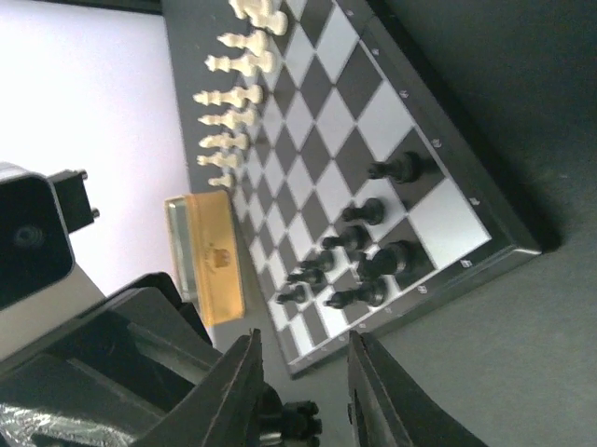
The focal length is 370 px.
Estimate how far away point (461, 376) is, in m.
0.190
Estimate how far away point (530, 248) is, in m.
0.136
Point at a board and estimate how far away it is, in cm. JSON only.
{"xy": [347, 104], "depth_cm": 21.5}
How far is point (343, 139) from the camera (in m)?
0.224
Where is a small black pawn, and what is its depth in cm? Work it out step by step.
Location: (371, 211)
Edges: (343, 211), (384, 211)
Apparent size = 384 - 343 = 41 px
True size: about 2.2 cm
Depth = focal length * true size / apparent size = 370 * 2.2 / 41 = 19.9 cm
